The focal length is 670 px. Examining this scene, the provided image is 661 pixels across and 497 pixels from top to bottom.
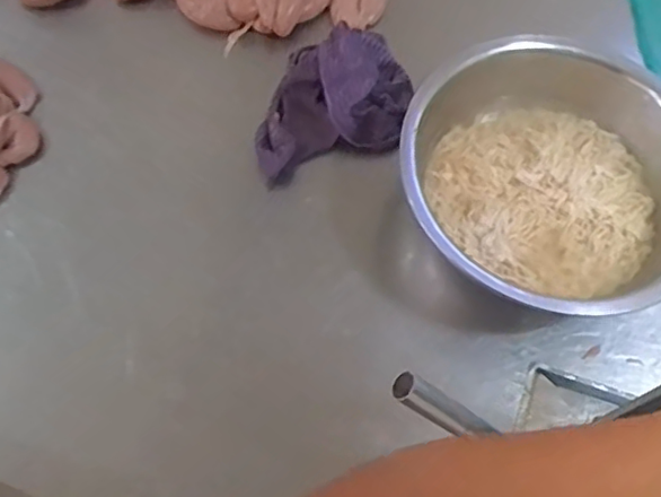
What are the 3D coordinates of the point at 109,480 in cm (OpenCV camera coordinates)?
(-22.7, 23.9, 69.2)

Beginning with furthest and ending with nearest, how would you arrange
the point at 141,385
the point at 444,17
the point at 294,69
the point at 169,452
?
1. the point at 444,17
2. the point at 294,69
3. the point at 141,385
4. the point at 169,452

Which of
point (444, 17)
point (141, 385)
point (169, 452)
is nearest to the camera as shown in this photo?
point (169, 452)

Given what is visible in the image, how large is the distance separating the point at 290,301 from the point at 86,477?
0.28 m

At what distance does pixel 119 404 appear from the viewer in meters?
0.75

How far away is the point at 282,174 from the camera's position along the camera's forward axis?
79.6cm

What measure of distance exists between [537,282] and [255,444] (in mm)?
342

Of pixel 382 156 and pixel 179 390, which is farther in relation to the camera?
pixel 382 156

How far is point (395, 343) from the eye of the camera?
27.82 inches

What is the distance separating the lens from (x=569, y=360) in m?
0.73

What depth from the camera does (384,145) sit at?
82.0 centimetres

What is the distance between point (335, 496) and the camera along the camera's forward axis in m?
0.35

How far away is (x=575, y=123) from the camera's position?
0.81 metres

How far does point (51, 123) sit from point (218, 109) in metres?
0.23

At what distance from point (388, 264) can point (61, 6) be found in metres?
0.55

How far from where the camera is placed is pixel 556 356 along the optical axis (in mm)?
728

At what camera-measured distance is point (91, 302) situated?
0.78 metres

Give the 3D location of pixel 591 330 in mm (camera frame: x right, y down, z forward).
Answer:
(287, 90, 740)

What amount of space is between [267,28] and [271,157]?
0.606ft

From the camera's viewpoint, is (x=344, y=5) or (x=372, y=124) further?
(x=344, y=5)

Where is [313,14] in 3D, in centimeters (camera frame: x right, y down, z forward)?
(-2.3, -30.7, 88.1)

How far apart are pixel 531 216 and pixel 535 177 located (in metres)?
0.05

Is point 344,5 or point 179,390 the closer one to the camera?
point 179,390
